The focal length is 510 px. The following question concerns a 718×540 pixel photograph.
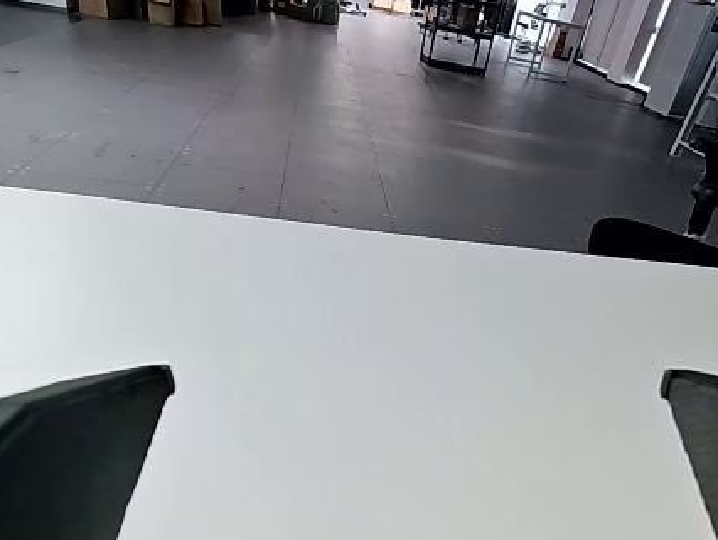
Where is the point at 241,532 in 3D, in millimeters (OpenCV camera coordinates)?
(-43, 95, 181)

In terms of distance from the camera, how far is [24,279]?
12.25 inches

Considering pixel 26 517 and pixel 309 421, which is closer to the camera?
pixel 26 517

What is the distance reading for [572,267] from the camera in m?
0.437

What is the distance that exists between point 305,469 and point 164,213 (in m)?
0.263

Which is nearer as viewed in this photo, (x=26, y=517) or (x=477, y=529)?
(x=26, y=517)

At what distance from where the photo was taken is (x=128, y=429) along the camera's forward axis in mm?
89

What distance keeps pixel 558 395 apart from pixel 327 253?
19.7 cm

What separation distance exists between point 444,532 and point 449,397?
83mm

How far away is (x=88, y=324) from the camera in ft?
0.920

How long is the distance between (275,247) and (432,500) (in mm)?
235

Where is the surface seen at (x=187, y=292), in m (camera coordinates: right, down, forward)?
(-0.100, 0.015, 0.320)

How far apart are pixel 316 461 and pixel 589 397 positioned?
16.2cm

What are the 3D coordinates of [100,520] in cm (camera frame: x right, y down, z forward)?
(-4.0, 3.9, 8.0)

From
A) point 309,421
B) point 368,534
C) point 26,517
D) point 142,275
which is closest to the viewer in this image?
point 26,517

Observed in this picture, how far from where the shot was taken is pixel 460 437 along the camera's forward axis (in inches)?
9.23

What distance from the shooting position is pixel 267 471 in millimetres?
206

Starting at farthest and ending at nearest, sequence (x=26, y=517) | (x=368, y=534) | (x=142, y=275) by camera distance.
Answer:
1. (x=142, y=275)
2. (x=368, y=534)
3. (x=26, y=517)

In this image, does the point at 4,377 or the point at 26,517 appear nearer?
the point at 26,517

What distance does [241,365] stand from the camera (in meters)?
0.266

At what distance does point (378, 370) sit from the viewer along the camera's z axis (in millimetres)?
274

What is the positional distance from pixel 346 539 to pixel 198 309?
0.554 ft

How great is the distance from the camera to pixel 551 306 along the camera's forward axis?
0.367 meters
